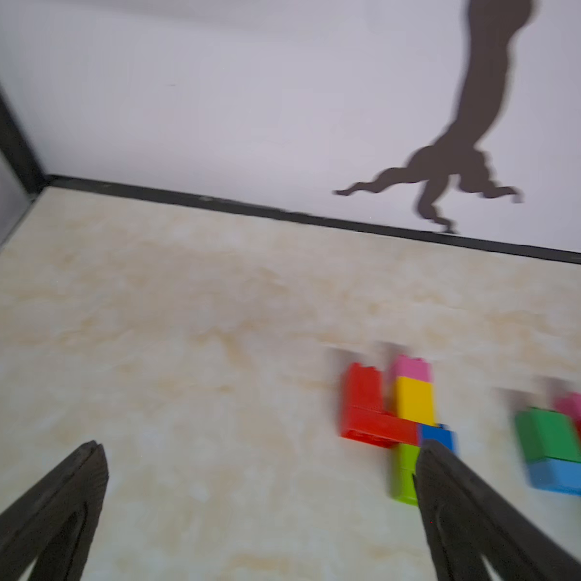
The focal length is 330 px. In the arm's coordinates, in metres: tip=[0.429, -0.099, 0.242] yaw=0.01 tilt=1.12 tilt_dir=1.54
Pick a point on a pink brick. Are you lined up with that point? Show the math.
Pink brick: pixel (407, 368)
Going straight down, the gripper lands at: (236, 515)
Offset right in the image ≈ 0.165 m
Offset up in the image ≈ 0.110 m
Image right, in the arm's axes = (cos(yaw), sin(yaw)) = (cos(0.01), sin(0.01)) = (1.000, 0.010)
Image up, in the arm's axes = (-sin(yaw), cos(yaw)) = (-0.010, 1.000)
Move = offset right · image right + offset up · image up = 0.165 · (1.000, 0.010) + 0.110 · (-0.010, 1.000) = (0.164, 0.112) m
Goal = tip + move = (0.429, -0.099) + (0.164, 0.112) = (0.593, 0.013) m
Length of the move = √(0.164² + 0.112²) = 0.199 m
Lined up (within 0.02 m)? 0.199 ≥ 0.02, so no
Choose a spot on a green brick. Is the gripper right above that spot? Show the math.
Green brick: pixel (546, 432)
Going straight down, the gripper lands at: (236, 515)
Offset right in the image ≈ 0.286 m
Offset up in the image ≈ 0.057 m
Image right, in the arm's axes = (cos(yaw), sin(yaw)) = (cos(0.01), sin(0.01)) = (1.000, 0.010)
Image up, in the arm's axes = (-sin(yaw), cos(yaw)) = (-0.010, 1.000)
Move = offset right · image right + offset up · image up = 0.286 · (1.000, 0.010) + 0.057 · (-0.010, 1.000) = (0.285, 0.060) m
Goal = tip + move = (0.429, -0.099) + (0.285, 0.060) = (0.714, -0.039) m
Length of the move = √(0.285² + 0.060²) = 0.291 m
Lined up (within 0.02 m)? 0.291 ≥ 0.02, so no
